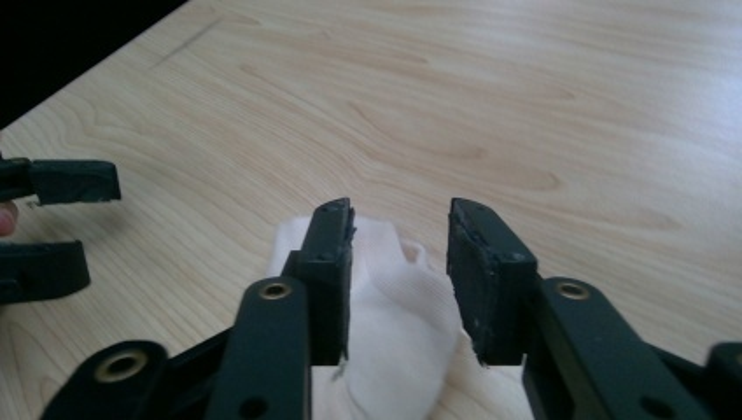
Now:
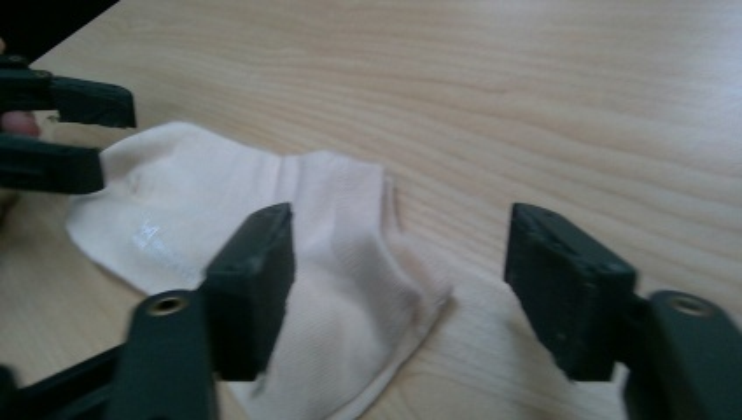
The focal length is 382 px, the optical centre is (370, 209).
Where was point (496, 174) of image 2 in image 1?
out of view
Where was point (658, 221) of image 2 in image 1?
out of view
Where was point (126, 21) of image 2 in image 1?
[94, 110]
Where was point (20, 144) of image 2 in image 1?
moved
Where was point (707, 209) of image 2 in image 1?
out of view
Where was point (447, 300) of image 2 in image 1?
out of view
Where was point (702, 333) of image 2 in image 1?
on the gripper
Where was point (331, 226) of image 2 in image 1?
moved
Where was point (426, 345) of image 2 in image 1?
out of view
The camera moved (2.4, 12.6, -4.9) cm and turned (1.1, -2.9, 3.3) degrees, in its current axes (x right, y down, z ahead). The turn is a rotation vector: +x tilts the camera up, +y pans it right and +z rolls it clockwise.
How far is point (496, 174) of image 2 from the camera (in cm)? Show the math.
Same point in image 1: out of view, so can't triangulate
Estimated depth ≈ 15.0 cm
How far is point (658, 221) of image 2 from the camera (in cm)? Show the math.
Same point in image 1: out of view, so can't triangulate
Estimated depth ≈ 12.2 cm
